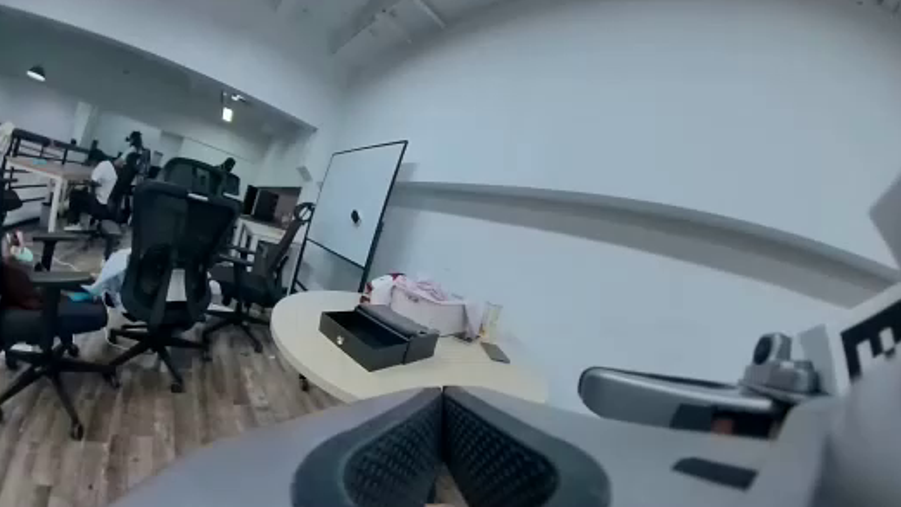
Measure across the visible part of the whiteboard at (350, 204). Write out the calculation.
Physical size ≈ 88.1 cm
Endpoints: (334, 253), (370, 147)
Size in pixels = √((370 − 334)² + (253 − 147)²) = 112 px
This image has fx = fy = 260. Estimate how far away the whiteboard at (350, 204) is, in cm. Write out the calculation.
Distance = focal length × physical size / size in pixels = 260 × 88.1 / 112 = 204.5 cm
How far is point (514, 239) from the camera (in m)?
1.298
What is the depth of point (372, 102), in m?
2.465
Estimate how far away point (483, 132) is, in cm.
140.5
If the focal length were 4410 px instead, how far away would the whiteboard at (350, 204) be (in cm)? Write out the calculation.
Distance = focal length × physical size / size in pixels = 4410 × 88.1 / 112 = 3468.9 cm
